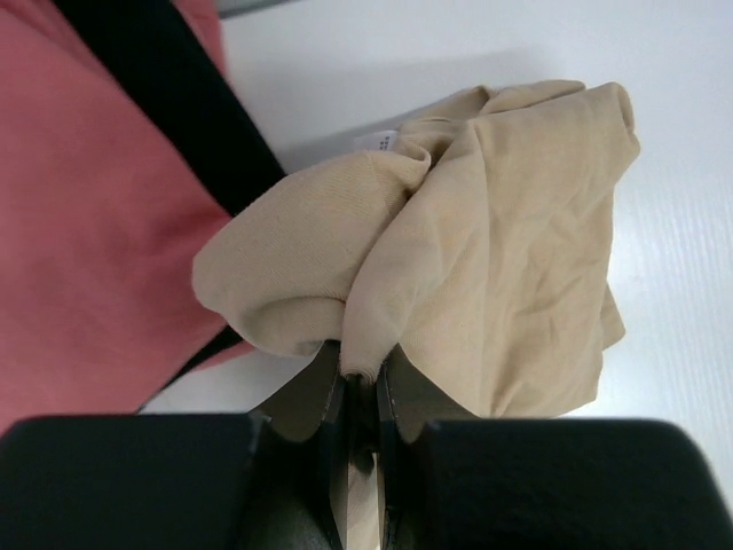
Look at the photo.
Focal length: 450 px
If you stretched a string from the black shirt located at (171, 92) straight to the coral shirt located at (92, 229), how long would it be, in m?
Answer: about 0.072 m
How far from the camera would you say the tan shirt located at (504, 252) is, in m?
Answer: about 0.203 m
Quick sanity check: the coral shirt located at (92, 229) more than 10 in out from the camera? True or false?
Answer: false
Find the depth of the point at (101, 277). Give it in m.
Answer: about 0.197 m
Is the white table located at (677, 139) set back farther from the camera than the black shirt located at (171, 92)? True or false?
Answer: true
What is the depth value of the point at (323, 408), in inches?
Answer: about 3.2 in
